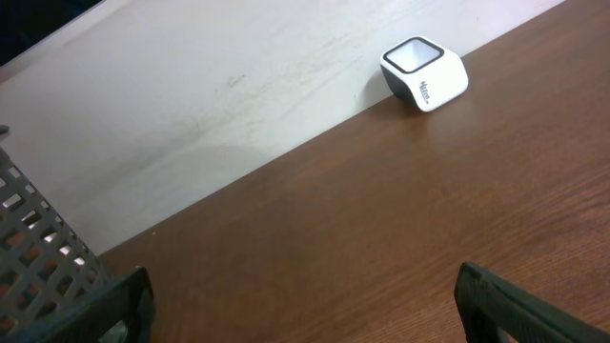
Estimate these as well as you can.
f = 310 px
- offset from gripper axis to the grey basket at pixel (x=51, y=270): left by 261 millimetres, down by 157 millimetres
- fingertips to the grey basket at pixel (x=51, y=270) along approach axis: 167 millimetres
